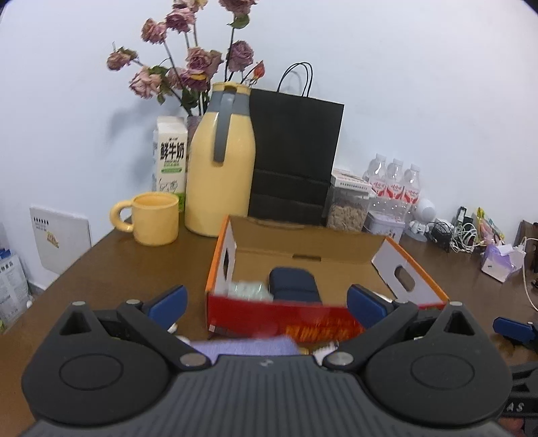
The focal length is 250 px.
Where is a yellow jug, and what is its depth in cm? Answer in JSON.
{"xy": [223, 148], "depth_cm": 42.1}
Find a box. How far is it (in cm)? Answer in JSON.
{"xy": [251, 246], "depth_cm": 47.2}
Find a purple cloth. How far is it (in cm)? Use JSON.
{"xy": [282, 345], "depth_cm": 19.8}
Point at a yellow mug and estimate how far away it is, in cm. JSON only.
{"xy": [155, 214], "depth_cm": 41.6}
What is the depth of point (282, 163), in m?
0.60
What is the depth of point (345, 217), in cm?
62.4
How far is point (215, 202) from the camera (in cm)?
48.1
